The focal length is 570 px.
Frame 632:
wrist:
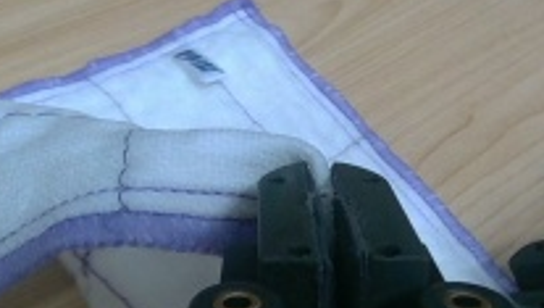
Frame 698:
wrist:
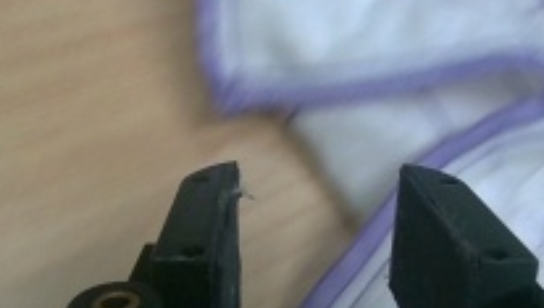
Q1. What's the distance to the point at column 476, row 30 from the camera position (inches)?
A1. 8.7

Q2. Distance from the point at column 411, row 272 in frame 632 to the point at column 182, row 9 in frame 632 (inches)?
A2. 9.1

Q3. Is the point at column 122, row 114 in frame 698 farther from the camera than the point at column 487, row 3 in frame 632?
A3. No.

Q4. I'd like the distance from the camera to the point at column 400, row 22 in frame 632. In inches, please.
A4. 12.2

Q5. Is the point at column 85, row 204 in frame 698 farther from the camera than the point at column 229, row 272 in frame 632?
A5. Yes.

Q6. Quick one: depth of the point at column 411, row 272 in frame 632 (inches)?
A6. 3.0

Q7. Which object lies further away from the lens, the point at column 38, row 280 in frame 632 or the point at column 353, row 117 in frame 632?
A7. point at column 353, row 117 in frame 632

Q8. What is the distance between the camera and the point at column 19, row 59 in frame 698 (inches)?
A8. 7.2

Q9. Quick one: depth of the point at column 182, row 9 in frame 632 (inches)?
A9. 11.1

